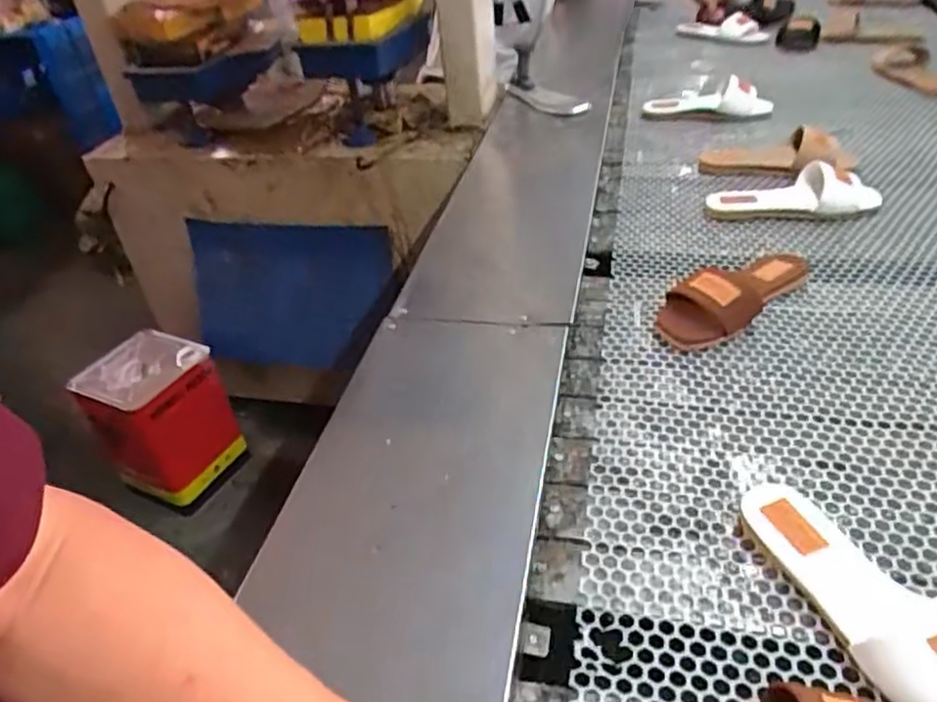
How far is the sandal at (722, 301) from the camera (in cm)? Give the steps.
Edges: (662, 339), (801, 256)
Actual span ≈ 20.5 cm
Span in the image = √((801 − 662)² + (339 − 256)²) = 162 px
Focal length ≈ 690 px
Depth = focal length × actual span / span in the image = 690 × 20.5 / 162 = 87.3 cm
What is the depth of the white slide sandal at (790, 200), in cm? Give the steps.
Edges: (705, 197), (882, 196)
Actual span ≈ 27.3 cm
Span in the image = √((882 − 705)² + (197 − 196)²) = 177 px
Depth = focal length × actual span / span in the image = 690 × 27.3 / 177 = 106.4 cm
